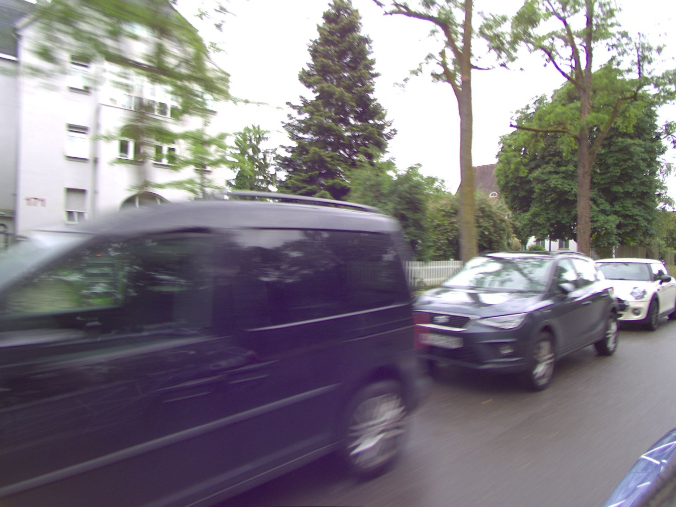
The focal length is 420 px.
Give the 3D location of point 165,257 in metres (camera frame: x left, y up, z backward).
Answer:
(0.77, -0.02, -1.84)

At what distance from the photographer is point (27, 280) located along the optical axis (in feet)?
5.29

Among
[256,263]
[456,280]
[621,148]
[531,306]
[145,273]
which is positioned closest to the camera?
[145,273]

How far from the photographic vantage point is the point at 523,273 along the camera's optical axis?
7.48 m

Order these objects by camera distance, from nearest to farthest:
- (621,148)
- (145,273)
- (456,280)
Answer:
1. (145,273)
2. (456,280)
3. (621,148)

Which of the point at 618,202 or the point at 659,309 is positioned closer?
the point at 659,309

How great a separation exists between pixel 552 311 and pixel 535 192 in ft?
99.8

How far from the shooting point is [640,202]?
28.5m

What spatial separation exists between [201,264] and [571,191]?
31.8 metres

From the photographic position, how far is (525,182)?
33049mm

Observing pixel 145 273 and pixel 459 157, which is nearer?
pixel 145 273

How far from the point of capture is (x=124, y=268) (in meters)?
1.78

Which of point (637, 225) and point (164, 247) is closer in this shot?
point (164, 247)

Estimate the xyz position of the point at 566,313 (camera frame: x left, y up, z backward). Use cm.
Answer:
(-273, -69, -518)

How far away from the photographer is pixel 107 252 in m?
1.76

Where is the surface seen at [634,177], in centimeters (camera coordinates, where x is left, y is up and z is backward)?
(-1945, 485, -2859)

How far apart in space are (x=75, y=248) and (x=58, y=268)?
0.10m

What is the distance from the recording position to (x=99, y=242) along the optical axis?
179 cm

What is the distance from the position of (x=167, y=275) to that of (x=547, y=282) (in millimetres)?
4620

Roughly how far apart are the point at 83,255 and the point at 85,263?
0.21 metres

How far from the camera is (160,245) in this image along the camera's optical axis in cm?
200

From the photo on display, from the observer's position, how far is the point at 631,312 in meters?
8.67

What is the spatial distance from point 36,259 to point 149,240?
18.4 inches
